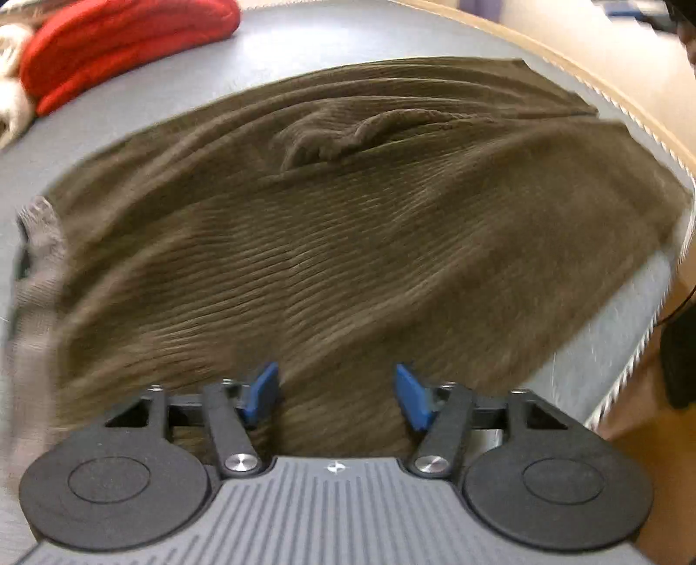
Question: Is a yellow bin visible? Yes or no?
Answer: No.

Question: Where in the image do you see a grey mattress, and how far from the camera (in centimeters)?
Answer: (279, 52), 52.2 centimetres

